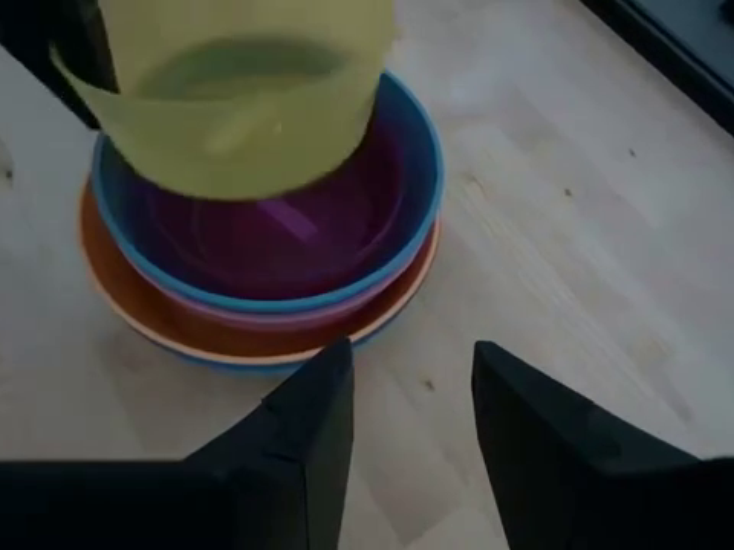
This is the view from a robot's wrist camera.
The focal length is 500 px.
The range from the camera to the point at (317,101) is 0.160 m.
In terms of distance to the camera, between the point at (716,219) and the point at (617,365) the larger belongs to the point at (716,219).
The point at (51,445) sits 0.244 m from the camera.
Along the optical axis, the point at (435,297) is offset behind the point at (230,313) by 0.108 m.
